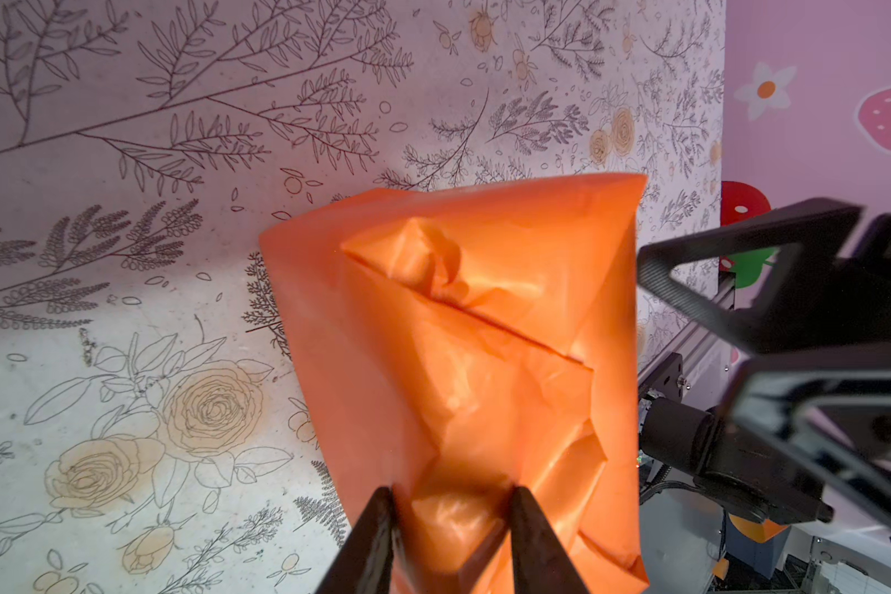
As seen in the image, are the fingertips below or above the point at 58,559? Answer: above
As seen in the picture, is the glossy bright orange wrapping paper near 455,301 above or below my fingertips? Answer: above
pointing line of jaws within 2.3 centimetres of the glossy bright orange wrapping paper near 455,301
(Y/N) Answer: N
